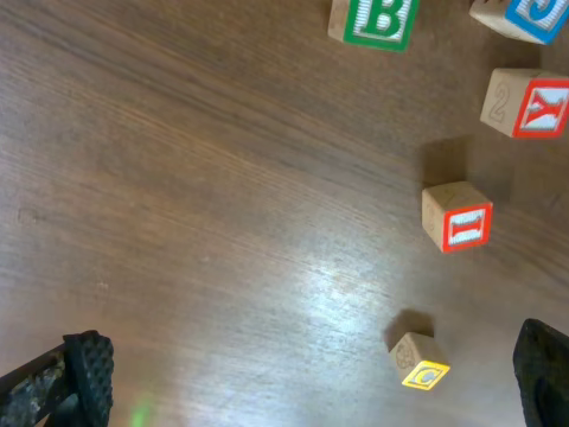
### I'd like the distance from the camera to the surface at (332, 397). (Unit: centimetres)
34.6 cm

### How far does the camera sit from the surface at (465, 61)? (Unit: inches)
8.1 in

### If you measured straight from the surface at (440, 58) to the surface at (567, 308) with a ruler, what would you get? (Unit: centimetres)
26.1 cm

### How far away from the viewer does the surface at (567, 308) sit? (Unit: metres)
0.322 m

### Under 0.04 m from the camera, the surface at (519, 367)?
No

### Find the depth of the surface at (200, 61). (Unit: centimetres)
19.3 cm

